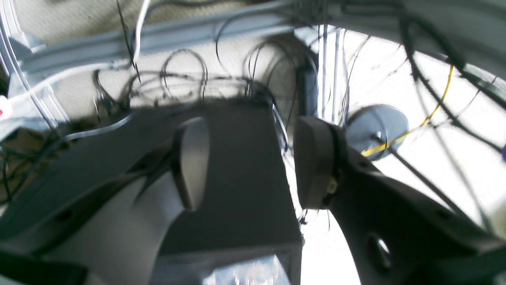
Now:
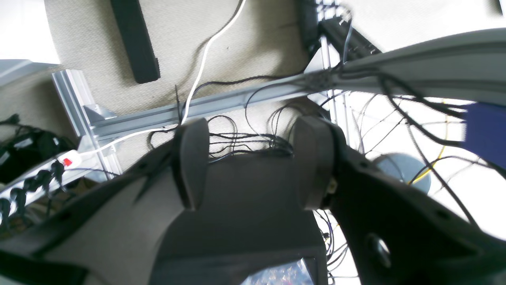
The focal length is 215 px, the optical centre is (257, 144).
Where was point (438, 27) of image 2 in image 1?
out of view
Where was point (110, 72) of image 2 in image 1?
out of view
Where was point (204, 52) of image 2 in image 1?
out of view
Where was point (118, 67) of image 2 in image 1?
out of view
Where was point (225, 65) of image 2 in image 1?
out of view
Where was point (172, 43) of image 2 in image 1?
out of view
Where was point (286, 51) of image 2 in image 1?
out of view
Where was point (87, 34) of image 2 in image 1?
out of view
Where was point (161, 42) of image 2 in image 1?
out of view
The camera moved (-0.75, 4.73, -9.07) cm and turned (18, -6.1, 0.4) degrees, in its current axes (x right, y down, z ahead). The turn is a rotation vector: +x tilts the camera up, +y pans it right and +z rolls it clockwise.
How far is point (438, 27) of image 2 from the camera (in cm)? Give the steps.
In image 1: out of view, so can't triangulate
Depth ≈ 39.3 cm
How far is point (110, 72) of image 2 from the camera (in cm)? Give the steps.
In image 1: out of view, so can't triangulate
Depth ≈ 42.0 cm
